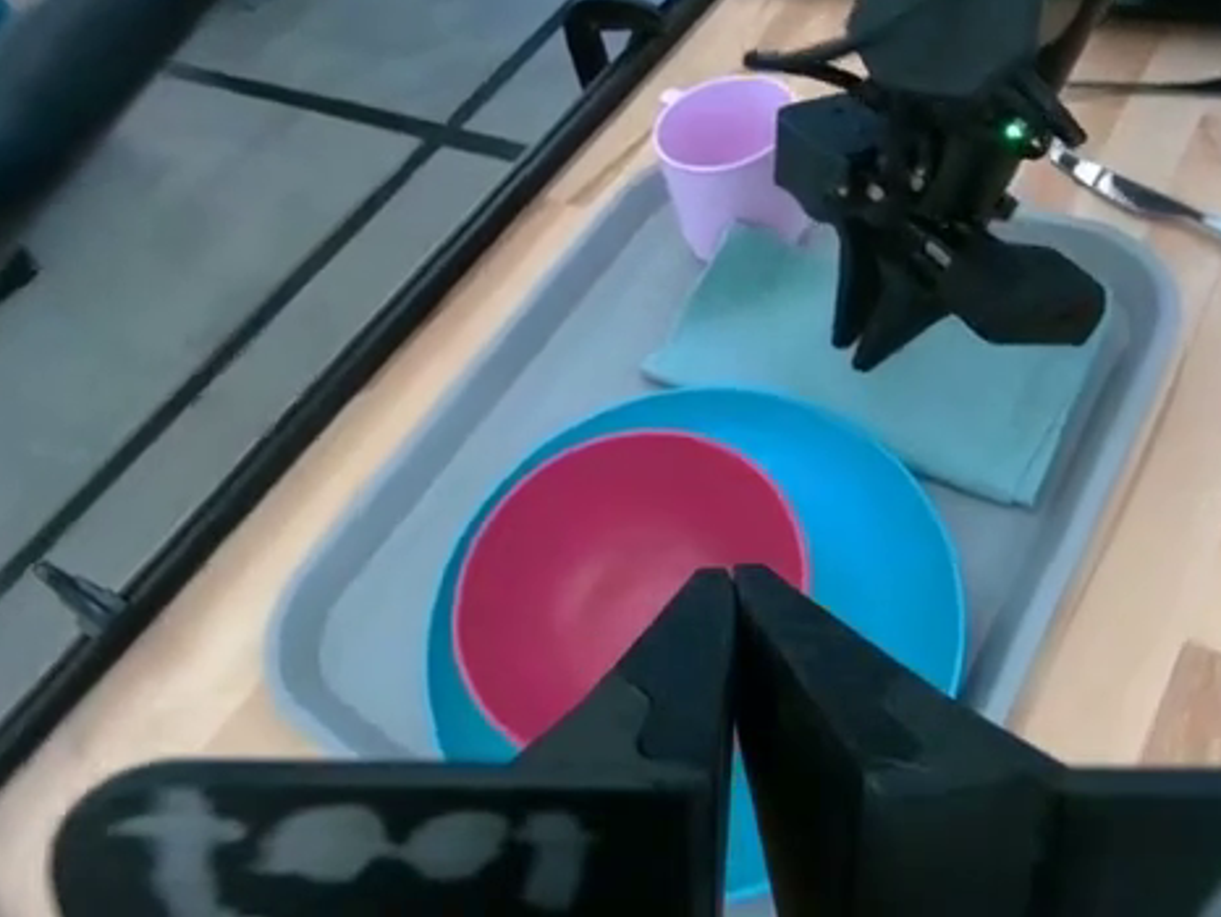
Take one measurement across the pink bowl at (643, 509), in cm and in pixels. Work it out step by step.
Physical size ≈ 15.7 cm
Opposite edges: (454, 648), (762, 475)
Size in the image = √((762 − 454)² + (648 − 475)²) = 353 px
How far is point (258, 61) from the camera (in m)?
2.83
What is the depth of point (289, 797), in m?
0.04
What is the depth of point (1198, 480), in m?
0.40
